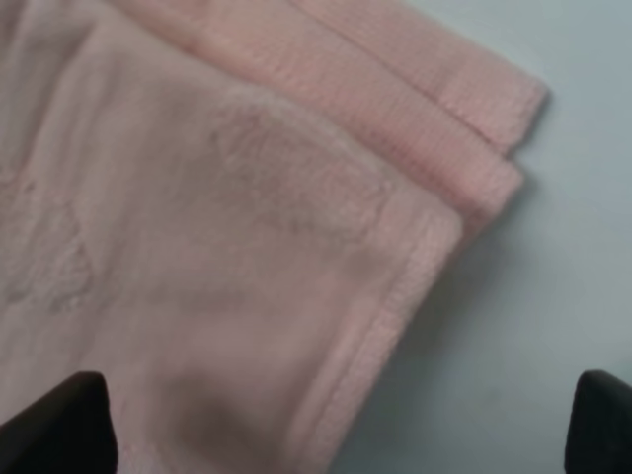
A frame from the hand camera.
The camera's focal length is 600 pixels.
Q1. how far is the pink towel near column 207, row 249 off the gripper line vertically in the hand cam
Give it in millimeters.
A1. up 22 mm

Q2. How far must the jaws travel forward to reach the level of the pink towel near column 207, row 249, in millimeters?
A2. ~19 mm

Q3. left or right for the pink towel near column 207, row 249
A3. left

